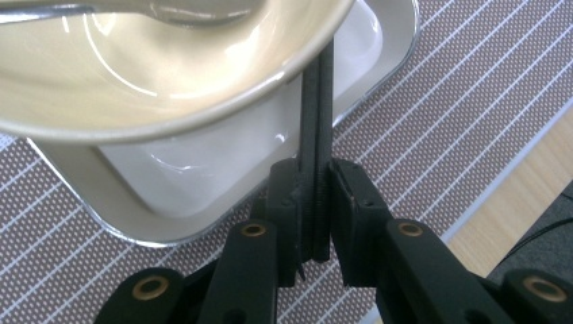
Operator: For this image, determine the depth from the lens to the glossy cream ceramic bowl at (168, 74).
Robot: 114 mm
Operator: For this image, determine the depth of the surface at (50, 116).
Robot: 64 mm
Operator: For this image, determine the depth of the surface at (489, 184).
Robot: 142 mm
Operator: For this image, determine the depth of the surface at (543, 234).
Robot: 873 mm
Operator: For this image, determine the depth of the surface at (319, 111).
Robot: 95 mm
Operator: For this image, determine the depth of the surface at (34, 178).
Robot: 118 mm
